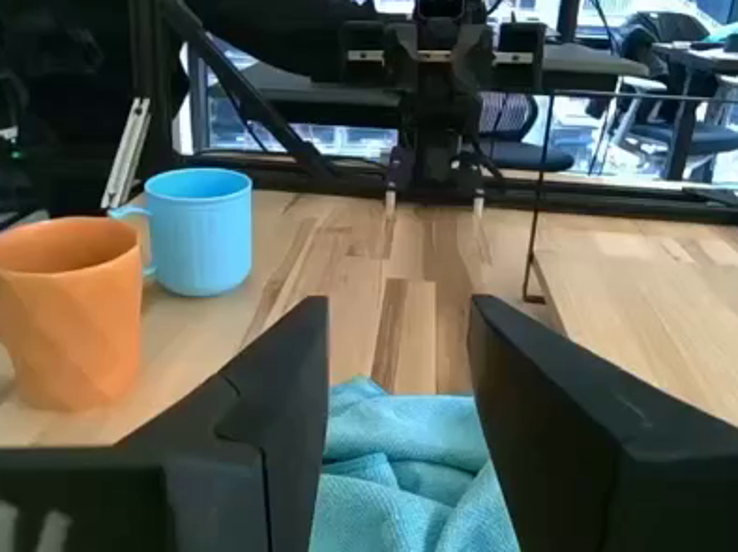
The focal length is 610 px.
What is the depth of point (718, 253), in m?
0.646
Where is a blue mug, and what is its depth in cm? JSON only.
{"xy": [197, 208], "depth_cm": 47.0}
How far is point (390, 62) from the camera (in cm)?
58.8
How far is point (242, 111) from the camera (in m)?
0.779
